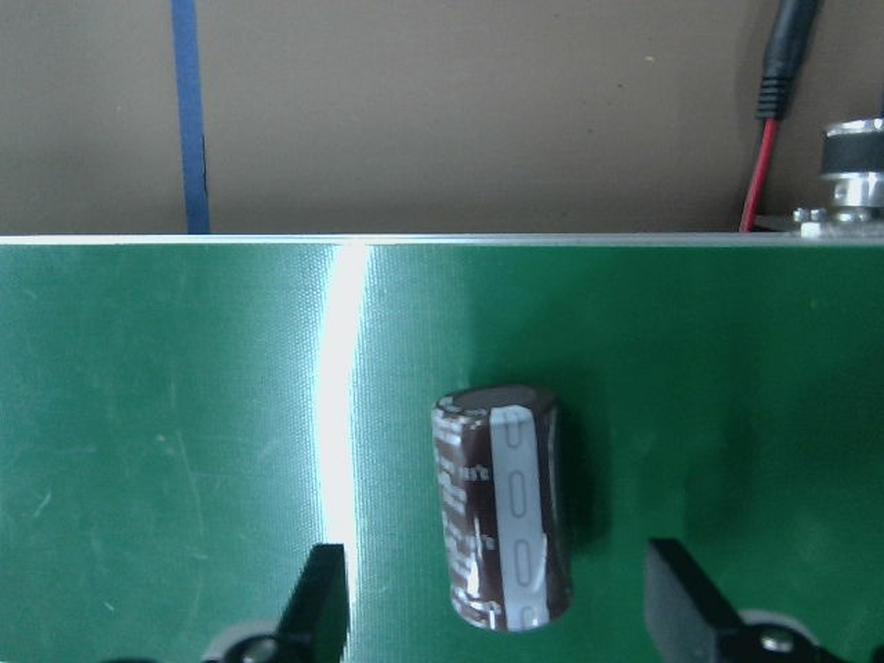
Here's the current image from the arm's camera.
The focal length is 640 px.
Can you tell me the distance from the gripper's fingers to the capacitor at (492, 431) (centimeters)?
3.8

